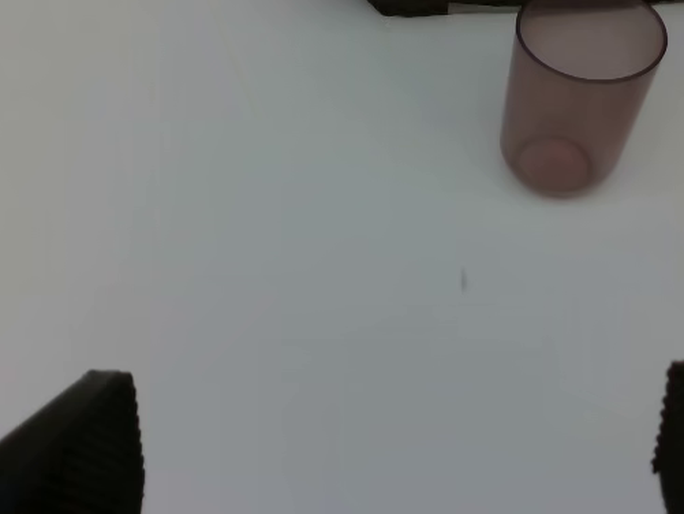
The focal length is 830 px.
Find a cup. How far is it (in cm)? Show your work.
Position in the image: (580, 84)
Edge pixels: (511, 61), (636, 116)
Apparent span = √((636 - 511)² + (116 - 61)²) = 137 px
True span ≈ 6.6 cm
Distance = focal length × true span / apparent span = 830 × 6.6 / 137 = 40.0 cm
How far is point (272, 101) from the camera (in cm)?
50.2
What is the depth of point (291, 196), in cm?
45.6
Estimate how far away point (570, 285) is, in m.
0.42
